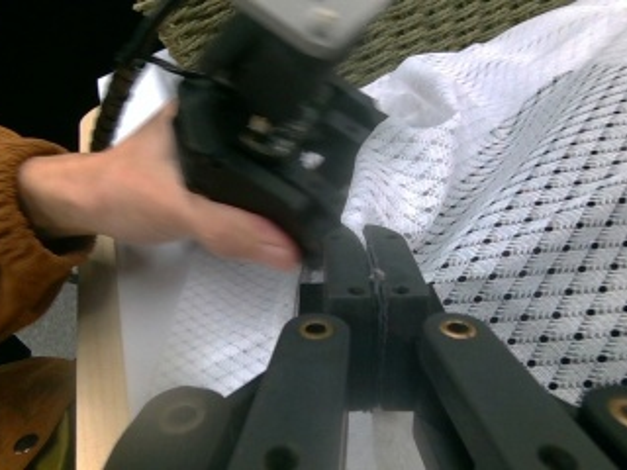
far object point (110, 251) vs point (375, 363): point (110, 251)
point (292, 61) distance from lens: 12.0 cm
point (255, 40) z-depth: 12.0 cm
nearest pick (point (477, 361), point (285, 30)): point (477, 361)
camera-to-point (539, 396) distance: 5.5 cm
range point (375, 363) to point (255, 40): 9.2 cm
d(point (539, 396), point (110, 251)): 31.0 cm
